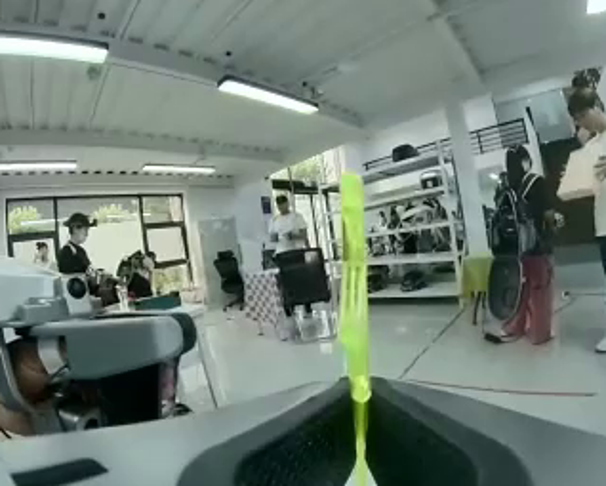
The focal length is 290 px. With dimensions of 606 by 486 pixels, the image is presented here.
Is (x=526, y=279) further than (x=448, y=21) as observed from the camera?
No

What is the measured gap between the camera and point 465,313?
282.4cm

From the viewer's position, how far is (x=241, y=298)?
5585mm

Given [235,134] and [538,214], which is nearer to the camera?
[538,214]

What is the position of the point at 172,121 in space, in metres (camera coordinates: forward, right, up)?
(3.637, -1.784, 1.595)

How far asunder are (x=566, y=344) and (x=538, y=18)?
10.046 ft

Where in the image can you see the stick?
(357, 302)

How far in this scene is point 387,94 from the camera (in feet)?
11.58

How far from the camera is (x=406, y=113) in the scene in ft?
12.17

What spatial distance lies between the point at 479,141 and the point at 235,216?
7.13 metres

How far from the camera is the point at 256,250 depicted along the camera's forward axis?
6.66m

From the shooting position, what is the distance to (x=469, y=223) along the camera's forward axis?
3.42 metres

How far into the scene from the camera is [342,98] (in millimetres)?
3611

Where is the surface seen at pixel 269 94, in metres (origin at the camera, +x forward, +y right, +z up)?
(2.624, -0.358, 1.424)

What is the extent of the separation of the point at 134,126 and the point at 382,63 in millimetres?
3259

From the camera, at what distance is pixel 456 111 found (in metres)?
3.25

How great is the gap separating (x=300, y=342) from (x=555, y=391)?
2.45m

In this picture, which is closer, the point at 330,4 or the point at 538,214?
the point at 538,214
